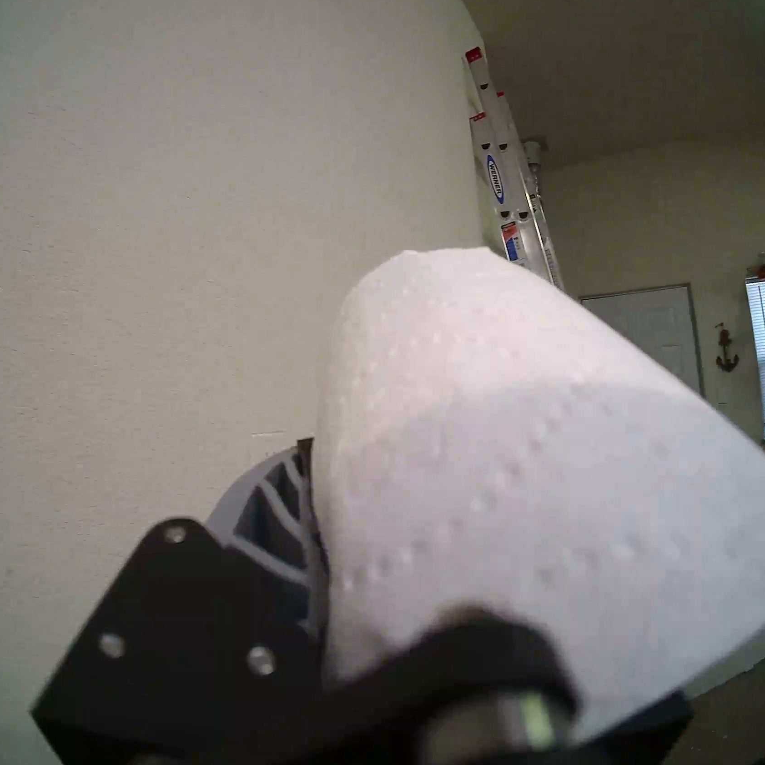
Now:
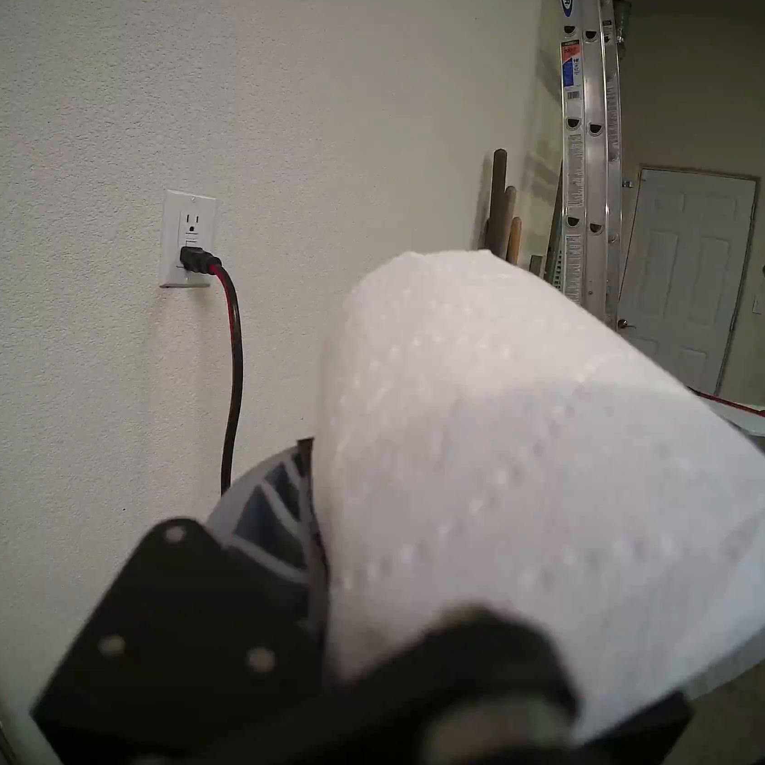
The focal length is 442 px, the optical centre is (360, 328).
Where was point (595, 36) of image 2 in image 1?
[527, 216]
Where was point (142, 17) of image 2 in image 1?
[223, 300]
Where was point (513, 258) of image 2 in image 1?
hidden
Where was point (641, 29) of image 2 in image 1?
[555, 182]
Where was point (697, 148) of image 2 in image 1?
[625, 271]
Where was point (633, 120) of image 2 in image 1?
[563, 260]
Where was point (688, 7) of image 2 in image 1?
[591, 153]
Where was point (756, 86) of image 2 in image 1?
[665, 204]
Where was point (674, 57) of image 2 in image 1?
[587, 199]
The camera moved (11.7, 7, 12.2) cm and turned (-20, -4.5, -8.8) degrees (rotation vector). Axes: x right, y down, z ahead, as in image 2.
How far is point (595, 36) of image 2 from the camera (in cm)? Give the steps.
Match in image 1: (527, 216)
Lens distortion: too large to triangulate
Depth by eye ≈ 123.5 cm
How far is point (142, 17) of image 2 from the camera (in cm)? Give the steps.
Match in image 1: (223, 300)
Lens distortion: too large to triangulate
Depth by eye ≈ 41.8 cm
